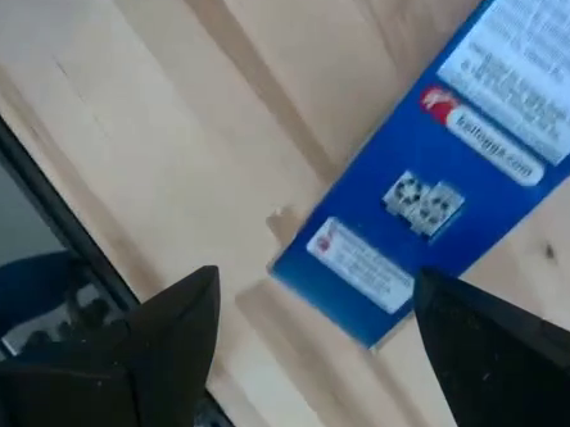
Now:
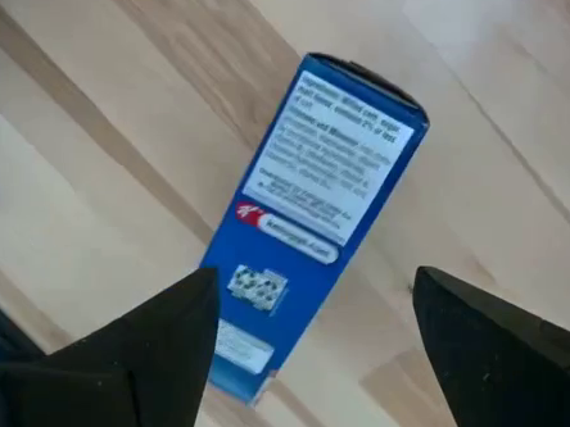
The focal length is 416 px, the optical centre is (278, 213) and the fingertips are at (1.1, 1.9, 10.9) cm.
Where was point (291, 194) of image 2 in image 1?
[503, 84]
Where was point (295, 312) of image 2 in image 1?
[461, 245]
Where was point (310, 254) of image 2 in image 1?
[504, 170]
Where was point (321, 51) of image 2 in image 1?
out of view
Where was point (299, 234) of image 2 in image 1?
[498, 140]
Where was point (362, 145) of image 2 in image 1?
out of view
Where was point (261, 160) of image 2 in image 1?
[474, 32]
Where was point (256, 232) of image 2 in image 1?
[439, 130]
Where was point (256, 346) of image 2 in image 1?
[399, 278]
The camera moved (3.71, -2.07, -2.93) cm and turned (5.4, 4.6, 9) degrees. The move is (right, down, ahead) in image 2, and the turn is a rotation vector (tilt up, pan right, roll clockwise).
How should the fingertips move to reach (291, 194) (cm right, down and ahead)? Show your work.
In image 1: (503, 84)
Lens distortion: small
With the camera's turn undone = (503, 84) rotated by (-5.4, -4.6, -9) degrees = (438, 101)
Disparity in x = 438 - 291 = 147 px
Pixels from centre = 438 - 278 = 160 px
Depth = (focal length * move right - pixels from centre * move ahead) / disparity = (416 * 3.71 - 160 * (-2.93)) / 147 = (1543.36 - (-468.8)) / 147 = 2012.16 / 147 = 13.7 cm
Right of the camera = (x - centre x) * depth / focal length = (291 - 278) * 13.7 / 416 = 0.4 cm
Down from the camera = (y - centre y) * depth / focal length = (194 - 213) * 13.7 / 416 = -0.6 cm
Offset = (right, down, depth) - fingertips = (0.4, -0.6, 13.7) - (1.1, 1.9, 10.9) = (-0.7, -2.5, 2.8) cm
Between the fingers? no
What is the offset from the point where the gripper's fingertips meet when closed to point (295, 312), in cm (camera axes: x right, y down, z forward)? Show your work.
In image 1: (461, 245)
Lens distortion: small
With the camera's turn undone = (461, 245) rotated by (-5.4, -4.6, -9) degrees = (430, 257)
Disparity in x = 430 - 295 = 135 px
Pixels from centre = 430 - 278 = 152 px
Depth = (focal length * move right - pixels from centre * move ahead) / disparity = (416 * 3.71 - 152 * (-2.93)) / 135 = (1543.36 - (-445.36)) / 135 = 1988.72 / 135 = 14.7 cm
Right of the camera = (x - centre x) * depth / focal length = (295 - 278) * 14.7 / 416 = 0.6 cm
Down from the camera = (y - centre y) * depth / focal length = (312 - 213) * 14.7 / 416 = 3.5 cm
Offset = (right, down, depth) - fingertips = (0.6, 3.5, 14.7) - (1.1, 1.9, 10.9) = (-0.5, 1.6, 3.8) cm
Between the fingers? no
